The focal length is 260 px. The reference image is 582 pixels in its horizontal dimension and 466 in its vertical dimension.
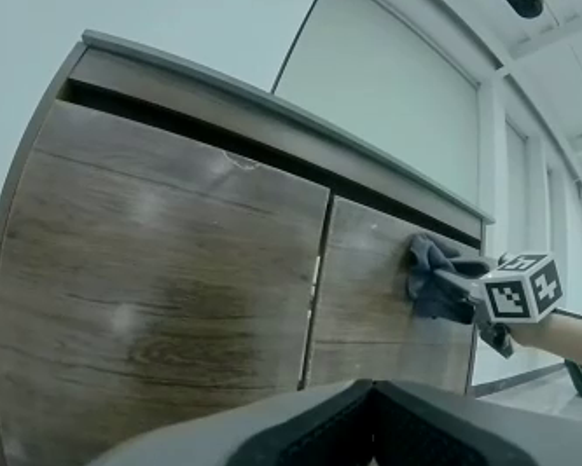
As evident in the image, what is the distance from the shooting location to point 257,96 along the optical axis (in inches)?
12.89

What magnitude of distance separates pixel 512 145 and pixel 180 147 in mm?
2844

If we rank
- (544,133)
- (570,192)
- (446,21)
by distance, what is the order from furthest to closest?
1. (570,192)
2. (544,133)
3. (446,21)

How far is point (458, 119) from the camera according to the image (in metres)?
1.590

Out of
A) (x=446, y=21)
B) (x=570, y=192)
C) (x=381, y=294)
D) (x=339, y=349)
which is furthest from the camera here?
(x=570, y=192)

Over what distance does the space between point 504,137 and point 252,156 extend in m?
2.197

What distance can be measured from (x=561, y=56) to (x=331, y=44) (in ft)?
6.769

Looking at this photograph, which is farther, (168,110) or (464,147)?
(464,147)

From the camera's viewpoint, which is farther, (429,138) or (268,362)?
(429,138)

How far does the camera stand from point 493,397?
3.710 ft

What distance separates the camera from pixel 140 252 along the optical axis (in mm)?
276

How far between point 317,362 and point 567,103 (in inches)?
131.29

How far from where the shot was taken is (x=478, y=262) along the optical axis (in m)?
0.349

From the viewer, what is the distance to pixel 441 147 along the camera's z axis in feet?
4.879

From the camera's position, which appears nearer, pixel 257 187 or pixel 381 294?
pixel 257 187

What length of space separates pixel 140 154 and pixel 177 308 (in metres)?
0.170

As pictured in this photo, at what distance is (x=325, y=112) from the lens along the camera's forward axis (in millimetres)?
1241

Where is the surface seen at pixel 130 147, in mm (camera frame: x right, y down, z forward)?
(-180, -94, 282)

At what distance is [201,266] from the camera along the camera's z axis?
11.67 inches

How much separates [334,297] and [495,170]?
1835 millimetres

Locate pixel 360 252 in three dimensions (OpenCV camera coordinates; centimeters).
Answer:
(9.8, 2.7, 36.5)

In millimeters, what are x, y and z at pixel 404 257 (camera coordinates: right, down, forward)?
(179, 38, 391)

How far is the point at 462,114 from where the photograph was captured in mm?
1622
